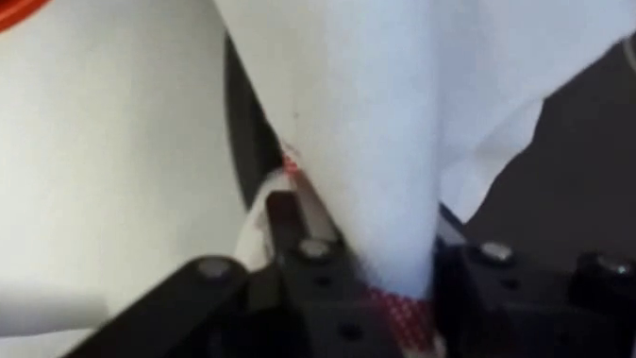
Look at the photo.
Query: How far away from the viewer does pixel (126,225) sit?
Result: 27.5 cm
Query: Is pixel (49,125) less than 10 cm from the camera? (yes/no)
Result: No
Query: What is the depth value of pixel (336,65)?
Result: 13.5 cm
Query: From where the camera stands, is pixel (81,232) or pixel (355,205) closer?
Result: Pixel (355,205)
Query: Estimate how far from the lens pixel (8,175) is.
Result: 26.0 cm
